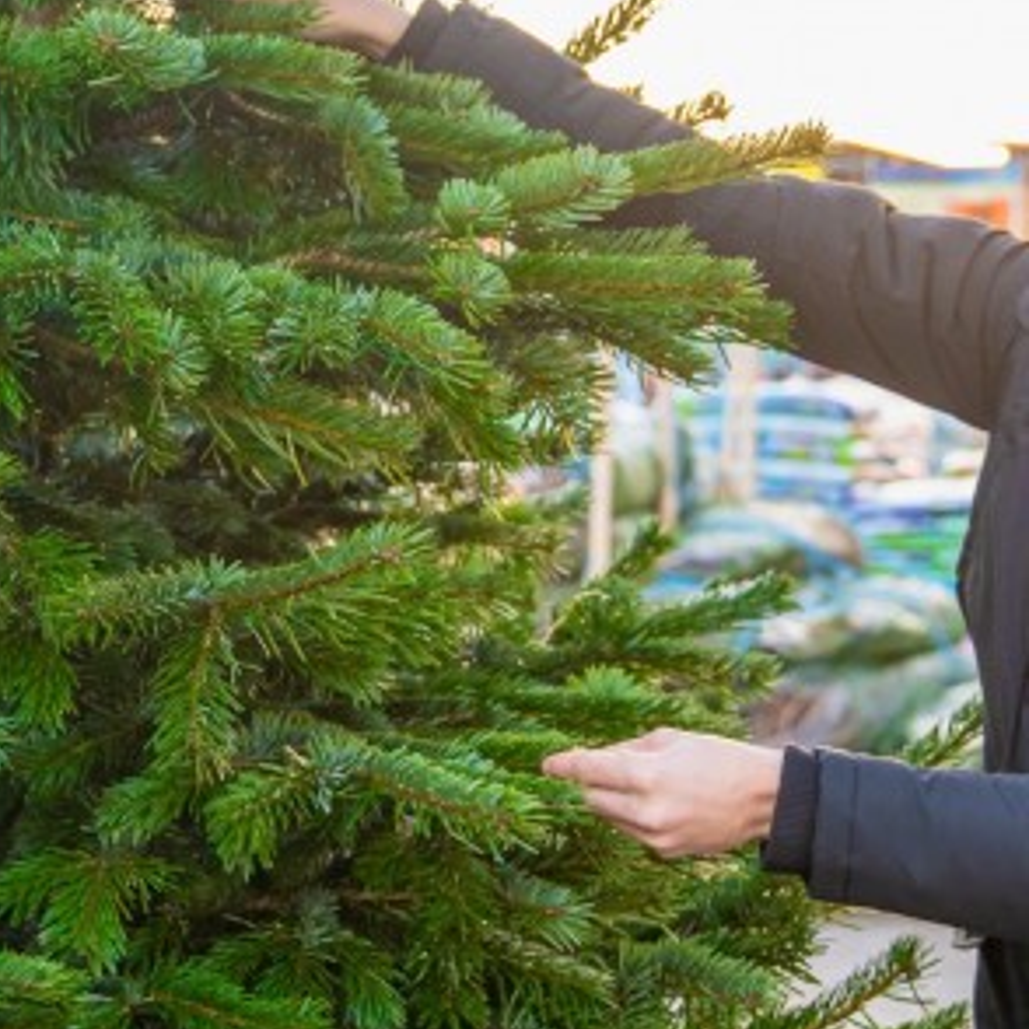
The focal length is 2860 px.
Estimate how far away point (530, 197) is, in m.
2.162
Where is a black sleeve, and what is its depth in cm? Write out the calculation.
Position in the image: (792, 817)
Endpoints: (785, 869), (803, 750)
Span in the image = √((803 − 785)² + (869 − 750)²) = 120 px
Real span ≈ 9.0 cm
Distance = focal length × real span / span in the image = 2860 × 9.0 / 120 = 214.5 cm
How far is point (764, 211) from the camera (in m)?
2.527
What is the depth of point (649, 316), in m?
2.246
